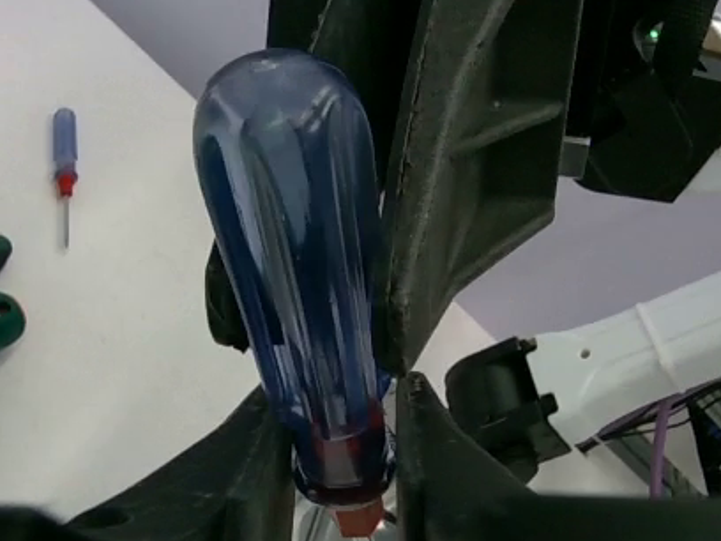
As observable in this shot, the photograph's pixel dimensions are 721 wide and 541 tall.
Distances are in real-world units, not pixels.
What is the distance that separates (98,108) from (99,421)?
11.00 inches

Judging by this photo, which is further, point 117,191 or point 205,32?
point 205,32

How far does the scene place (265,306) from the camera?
3.69 inches

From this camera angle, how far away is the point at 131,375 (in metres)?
0.440

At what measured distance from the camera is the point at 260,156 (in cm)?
8.1

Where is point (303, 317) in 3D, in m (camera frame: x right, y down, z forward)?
(-0.008, 0.006, 0.093)

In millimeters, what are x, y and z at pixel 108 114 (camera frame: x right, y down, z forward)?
(-206, -128, 575)

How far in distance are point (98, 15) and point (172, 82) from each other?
8.6 centimetres

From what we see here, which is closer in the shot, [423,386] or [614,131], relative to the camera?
[423,386]

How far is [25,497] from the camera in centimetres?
35.0

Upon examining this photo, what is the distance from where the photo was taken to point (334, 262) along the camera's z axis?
88 mm

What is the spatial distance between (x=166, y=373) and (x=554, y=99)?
0.383 meters

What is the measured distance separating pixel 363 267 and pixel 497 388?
1.231 feet

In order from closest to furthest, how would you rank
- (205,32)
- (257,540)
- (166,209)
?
(257,540), (166,209), (205,32)

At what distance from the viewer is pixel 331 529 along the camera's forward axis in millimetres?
470

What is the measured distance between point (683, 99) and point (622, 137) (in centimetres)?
2.7

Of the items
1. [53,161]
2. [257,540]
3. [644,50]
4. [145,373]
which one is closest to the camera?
[257,540]

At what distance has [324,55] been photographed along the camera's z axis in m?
0.107

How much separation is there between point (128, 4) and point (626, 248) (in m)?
0.554

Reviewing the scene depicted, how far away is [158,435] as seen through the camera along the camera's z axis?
428 millimetres

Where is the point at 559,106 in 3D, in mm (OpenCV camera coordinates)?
(38, -31, 133)

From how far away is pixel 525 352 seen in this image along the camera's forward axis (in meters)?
0.452

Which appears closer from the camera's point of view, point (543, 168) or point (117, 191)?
point (543, 168)
